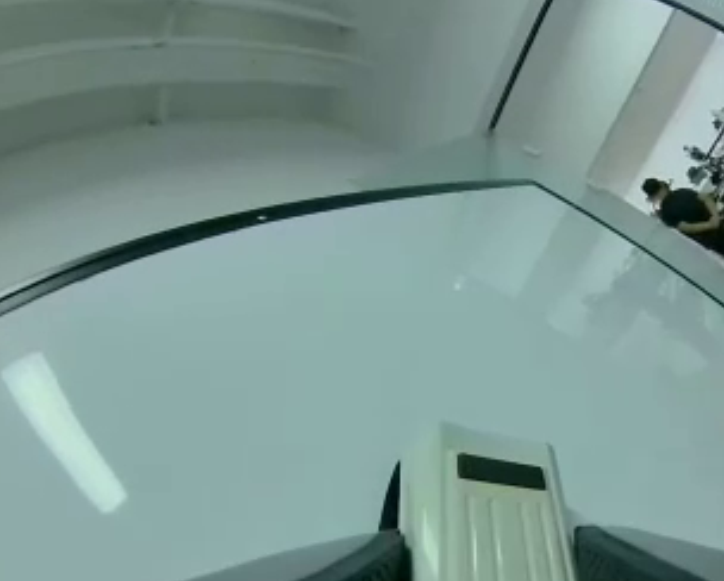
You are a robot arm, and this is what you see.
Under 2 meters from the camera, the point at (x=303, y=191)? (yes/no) Yes
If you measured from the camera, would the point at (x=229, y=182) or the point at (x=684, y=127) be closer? The point at (x=229, y=182)
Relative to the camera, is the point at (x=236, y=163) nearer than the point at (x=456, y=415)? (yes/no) No
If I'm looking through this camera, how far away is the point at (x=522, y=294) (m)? Around 0.27 meters
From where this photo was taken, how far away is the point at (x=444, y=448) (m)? Around 0.10 meters
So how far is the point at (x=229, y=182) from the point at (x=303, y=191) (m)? Around 0.25 meters
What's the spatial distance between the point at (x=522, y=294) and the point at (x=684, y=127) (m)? Around 3.86 meters
